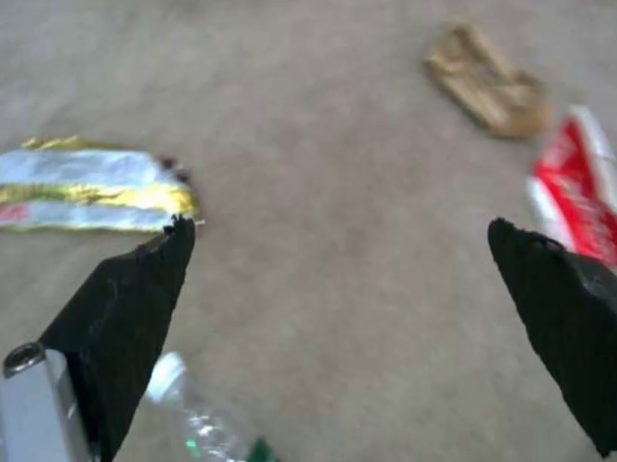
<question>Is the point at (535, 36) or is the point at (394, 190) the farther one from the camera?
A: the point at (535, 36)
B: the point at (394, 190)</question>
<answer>A</answer>
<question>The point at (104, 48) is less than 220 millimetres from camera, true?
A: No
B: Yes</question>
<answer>A</answer>
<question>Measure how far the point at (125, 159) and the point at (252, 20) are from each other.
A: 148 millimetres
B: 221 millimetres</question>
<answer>B</answer>
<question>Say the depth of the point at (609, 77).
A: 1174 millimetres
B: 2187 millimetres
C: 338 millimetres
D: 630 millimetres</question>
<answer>D</answer>
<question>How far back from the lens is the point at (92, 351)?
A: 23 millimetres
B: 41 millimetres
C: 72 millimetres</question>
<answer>C</answer>
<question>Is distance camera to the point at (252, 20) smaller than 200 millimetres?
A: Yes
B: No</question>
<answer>B</answer>
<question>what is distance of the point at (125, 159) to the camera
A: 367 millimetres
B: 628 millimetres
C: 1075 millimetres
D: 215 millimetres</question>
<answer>A</answer>
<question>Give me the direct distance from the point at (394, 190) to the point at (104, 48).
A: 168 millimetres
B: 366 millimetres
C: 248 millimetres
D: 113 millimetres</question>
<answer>B</answer>
